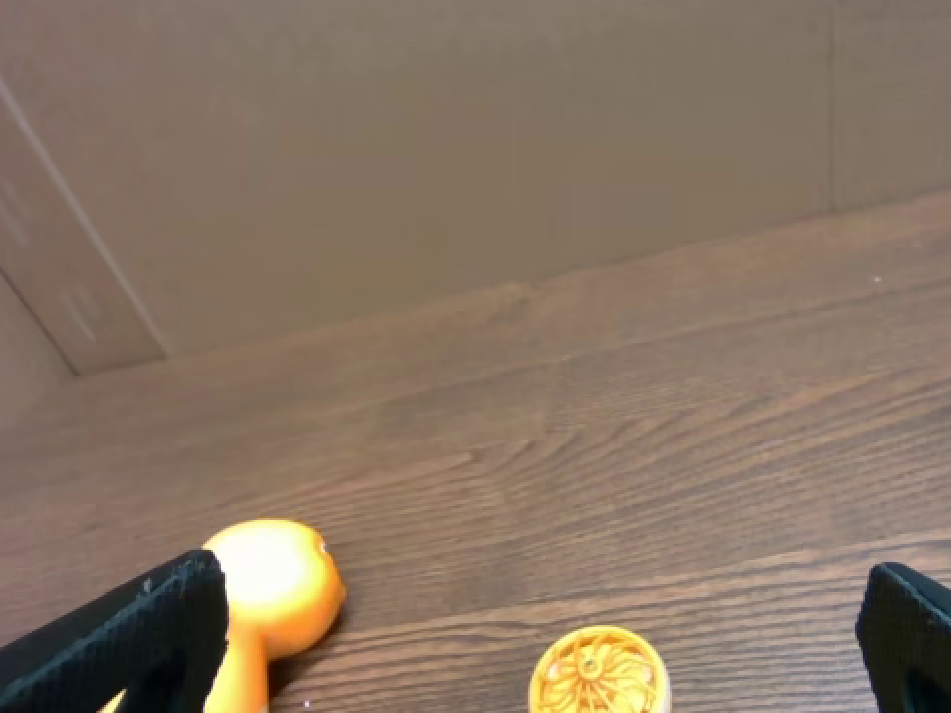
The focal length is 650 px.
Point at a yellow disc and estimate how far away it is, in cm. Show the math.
Position in the image: (600, 669)
Opposite edges: (534, 668), (665, 668)
Size in the image = 665 - 534 = 131 px
True size ~ 4.8 cm
Depth = focal length * true size / size in the image = 650 * 4.8 / 131 = 23.8 cm
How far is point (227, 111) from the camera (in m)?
0.532
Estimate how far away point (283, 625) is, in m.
0.279
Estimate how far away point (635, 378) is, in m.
0.435
